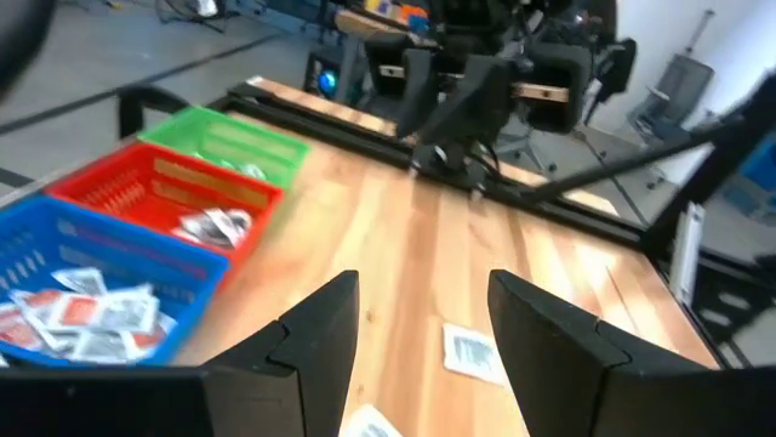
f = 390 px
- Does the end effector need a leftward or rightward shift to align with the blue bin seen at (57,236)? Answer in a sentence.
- With respect to the fingers, the blue bin seen at (57,236) is located on the left.
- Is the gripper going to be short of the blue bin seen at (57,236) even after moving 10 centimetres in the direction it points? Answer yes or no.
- Yes
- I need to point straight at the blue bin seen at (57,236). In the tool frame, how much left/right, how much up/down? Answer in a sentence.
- To center the blue bin seen at (57,236) on the tool axis, the gripper moves 27.1 centimetres to the left and 5.8 centimetres down.
